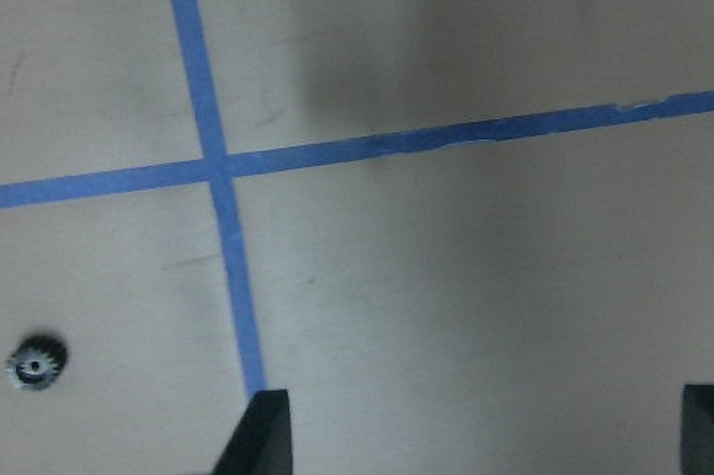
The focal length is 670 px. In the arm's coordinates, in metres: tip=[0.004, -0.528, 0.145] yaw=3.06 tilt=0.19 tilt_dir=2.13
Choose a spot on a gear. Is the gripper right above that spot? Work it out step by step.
Gear: at (37, 363)
Spot straight below the gripper: (420, 206)
Gap right in the image: about -0.173 m
Gap up in the image: about -0.065 m
Image right, in the arm's axes = (cos(yaw), sin(yaw)) = (cos(3.06), sin(3.06)) = (-0.997, 0.082)
Image up, in the arm's axes = (-sin(yaw), cos(yaw)) = (-0.082, -0.997)
Move = gap right * image right + gap up * image up = -0.173 * (-0.997, 0.082) + (-0.065) * (-0.082, -0.997) = (0.178, 0.051) m
Target = tip + move = (0.004, -0.528) + (0.178, 0.051) = (0.182, -0.477) m
Distance to move = sqrt(0.178^2 + 0.051^2) = 0.185 m
Lined up (within 0.02 m)? 0.185 >= 0.02, so no
